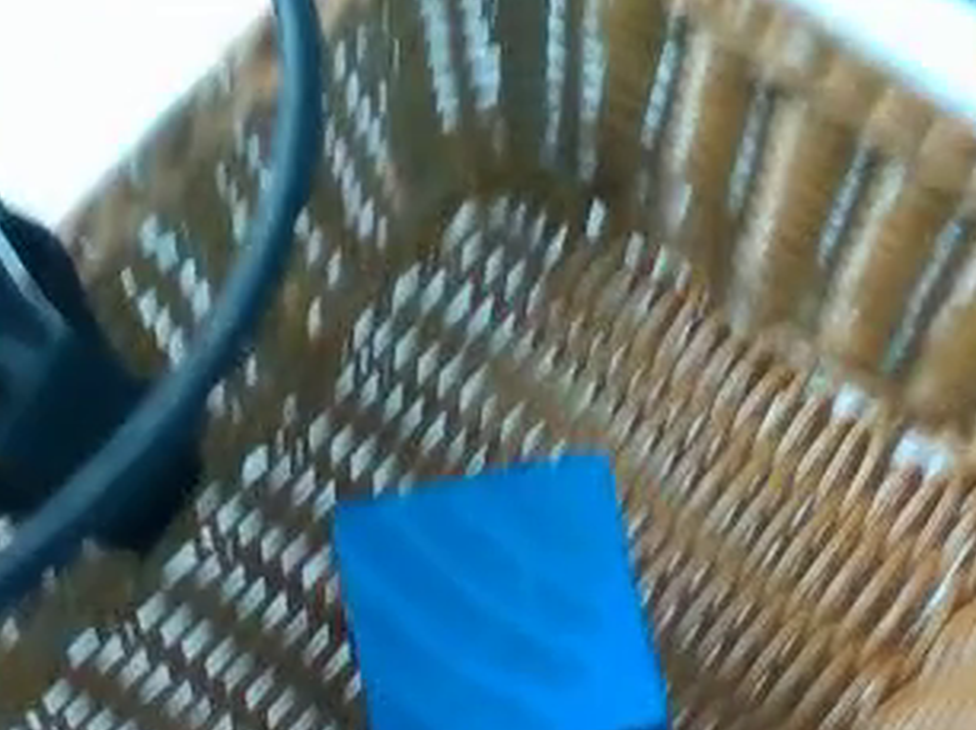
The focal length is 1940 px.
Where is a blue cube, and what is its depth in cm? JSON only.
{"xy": [515, 690], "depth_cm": 38.5}
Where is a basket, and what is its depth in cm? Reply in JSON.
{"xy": [942, 444], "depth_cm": 48.3}
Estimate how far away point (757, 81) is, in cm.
41.8
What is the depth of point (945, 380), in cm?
46.1
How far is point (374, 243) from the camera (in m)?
0.49
